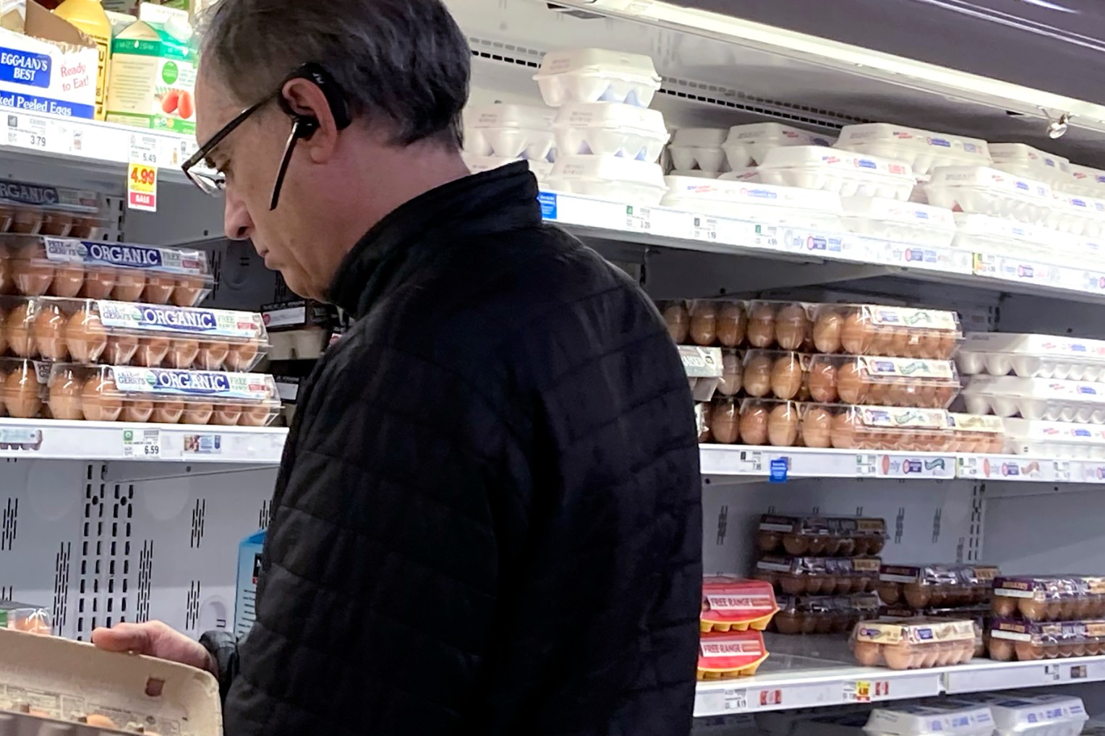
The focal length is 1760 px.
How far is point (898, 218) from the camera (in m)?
3.588
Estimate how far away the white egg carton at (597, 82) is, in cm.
326.0
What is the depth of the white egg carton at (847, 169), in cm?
355.1
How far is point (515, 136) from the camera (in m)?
3.221
